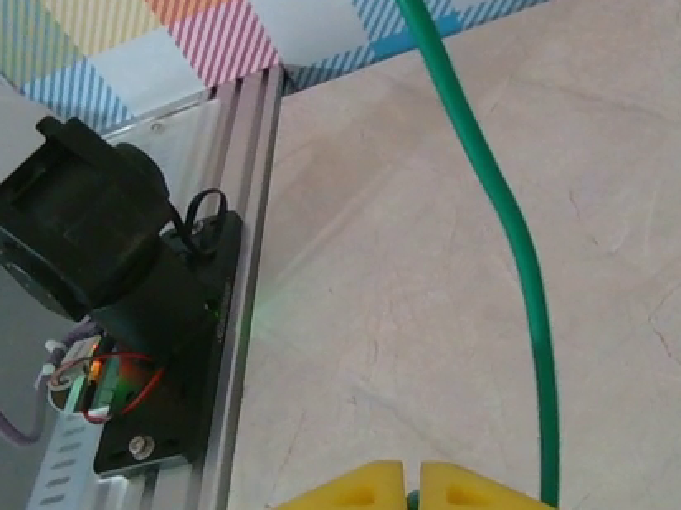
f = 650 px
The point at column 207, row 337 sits 409 millimetres from the camera.
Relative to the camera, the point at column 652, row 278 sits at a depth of 315 millimetres.
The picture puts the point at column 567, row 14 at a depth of 499 millimetres.
